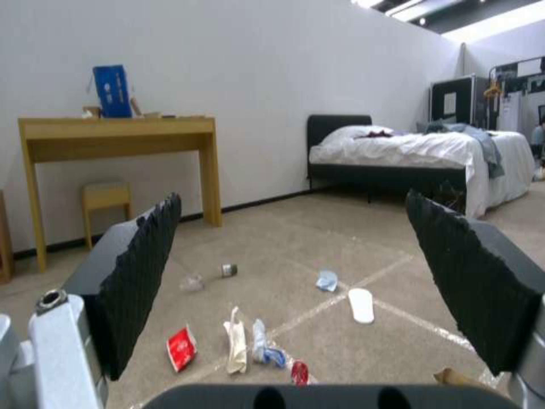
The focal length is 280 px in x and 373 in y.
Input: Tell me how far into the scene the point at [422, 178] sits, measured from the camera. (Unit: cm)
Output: approx. 260.4 cm
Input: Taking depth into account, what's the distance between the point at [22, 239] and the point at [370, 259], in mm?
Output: approx. 2568 mm
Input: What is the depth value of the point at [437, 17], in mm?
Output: approx. 6110 mm
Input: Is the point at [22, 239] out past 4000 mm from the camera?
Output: no
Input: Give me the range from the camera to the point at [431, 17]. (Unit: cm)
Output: approx. 603.8 cm
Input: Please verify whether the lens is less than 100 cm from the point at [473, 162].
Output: no
